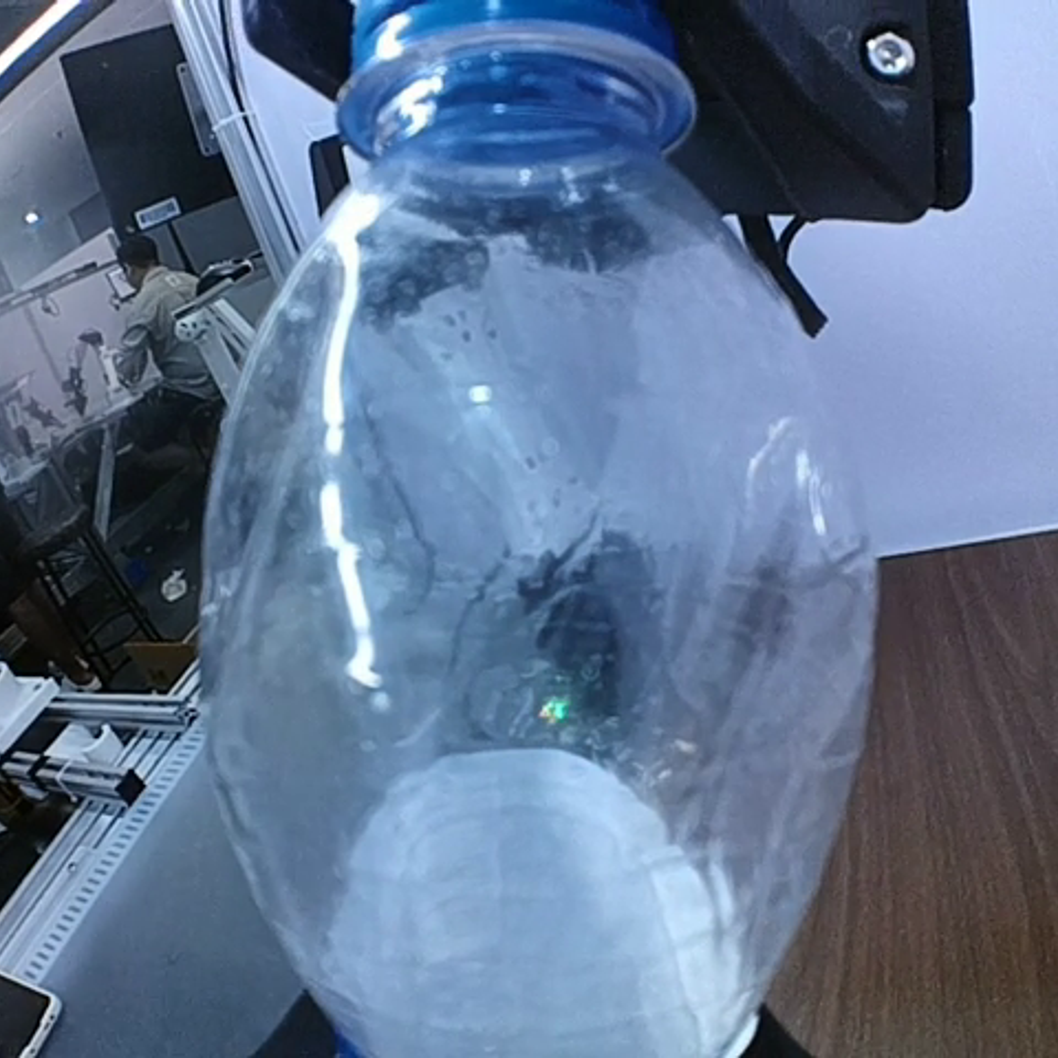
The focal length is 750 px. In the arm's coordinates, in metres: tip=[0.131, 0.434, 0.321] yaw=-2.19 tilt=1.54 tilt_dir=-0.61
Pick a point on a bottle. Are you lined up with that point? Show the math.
Bottle: pixel (538, 594)
Where the gripper would land, going straight down: (525, 925)
Gap right in the picture ≈ 0.019 m
Gap up in the picture ≈ -0.013 m, ignoring height (the point only appears above the landing spot because of the viewpoint)
Picture right, in the arm's axes = (cos(yaw), sin(yaw)) = (cos(-2.19), sin(-2.19)) = (-0.580, -0.814)
Picture up, in the arm's axes = (-sin(yaw), cos(yaw)) = (0.814, -0.580)
Move = gap right * picture right + gap up * picture up = 0.019 * (-0.580, -0.814) + (-0.013) * (0.814, -0.580) = (-0.022, -0.008) m
Goal = tip + move = (0.131, 0.434) + (-0.022, -0.008) = (0.109, 0.426) m
Distance to move = sqrt((-0.022)^2 + (-0.008)^2) = 0.023 m
Lined up (within 0.02 m)? 0.023 >= 0.02, so no
